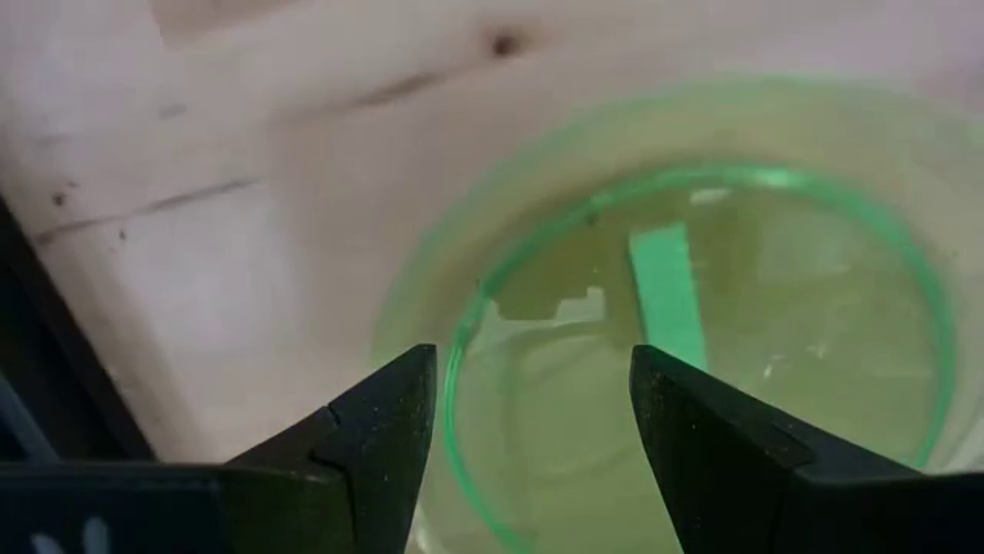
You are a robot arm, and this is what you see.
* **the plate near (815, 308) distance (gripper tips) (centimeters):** 6.5
